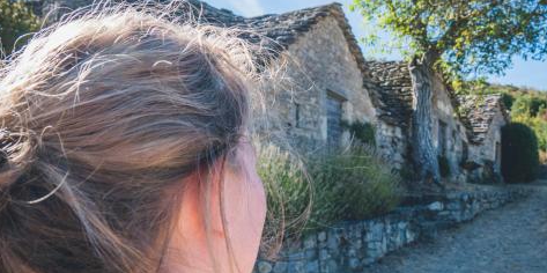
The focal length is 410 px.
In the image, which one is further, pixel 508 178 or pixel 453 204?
pixel 508 178

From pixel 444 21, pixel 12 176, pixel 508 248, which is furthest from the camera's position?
pixel 444 21

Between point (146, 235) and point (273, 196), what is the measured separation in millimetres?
3826

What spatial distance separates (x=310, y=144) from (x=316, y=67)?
6.77ft

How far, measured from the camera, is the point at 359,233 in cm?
630

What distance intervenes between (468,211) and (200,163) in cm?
1031

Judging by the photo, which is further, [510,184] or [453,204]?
[510,184]

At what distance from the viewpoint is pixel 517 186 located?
49.9ft

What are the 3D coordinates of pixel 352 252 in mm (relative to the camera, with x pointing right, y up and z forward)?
(1204, -1777, 6119)

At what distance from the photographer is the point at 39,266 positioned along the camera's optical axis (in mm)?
791

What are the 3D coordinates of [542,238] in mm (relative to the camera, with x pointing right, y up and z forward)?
(5230, -1988, 7478)

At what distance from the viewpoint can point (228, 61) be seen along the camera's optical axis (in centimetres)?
107

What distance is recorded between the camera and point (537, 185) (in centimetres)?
1563

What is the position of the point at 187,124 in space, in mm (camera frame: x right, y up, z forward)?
(-176, 25, 865)

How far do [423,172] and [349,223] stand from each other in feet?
22.3

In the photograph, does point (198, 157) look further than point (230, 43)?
No

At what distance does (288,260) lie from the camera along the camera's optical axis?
5046 mm

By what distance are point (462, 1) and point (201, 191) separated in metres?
11.8

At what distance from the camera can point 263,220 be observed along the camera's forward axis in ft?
3.59

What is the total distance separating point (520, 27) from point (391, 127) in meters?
4.52

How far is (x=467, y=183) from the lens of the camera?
49.9 ft

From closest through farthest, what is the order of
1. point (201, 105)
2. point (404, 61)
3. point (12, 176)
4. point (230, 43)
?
point (12, 176) → point (201, 105) → point (230, 43) → point (404, 61)

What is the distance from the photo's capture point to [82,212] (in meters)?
0.76
